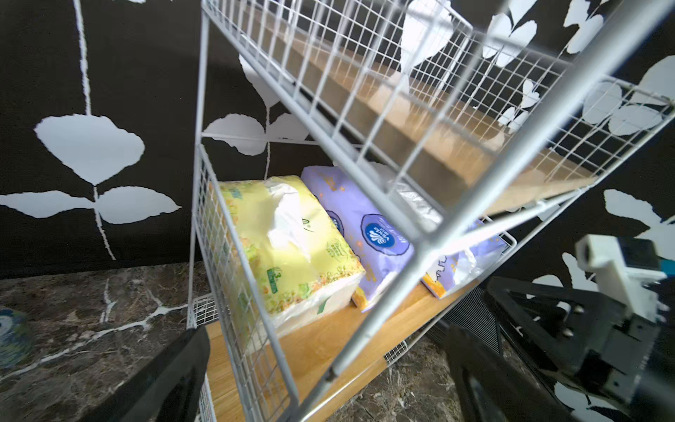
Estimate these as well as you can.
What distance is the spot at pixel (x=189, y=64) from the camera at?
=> The depth is 11.4 in.
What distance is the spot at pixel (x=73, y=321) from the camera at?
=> The depth is 13.0 in.
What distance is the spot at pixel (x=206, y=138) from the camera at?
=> The depth is 13.8 in.
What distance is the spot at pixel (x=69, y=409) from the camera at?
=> The depth is 10.8 in.
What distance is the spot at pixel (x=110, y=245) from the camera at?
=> The depth is 16.0 in.
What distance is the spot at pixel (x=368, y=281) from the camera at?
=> The depth is 7.5 in.
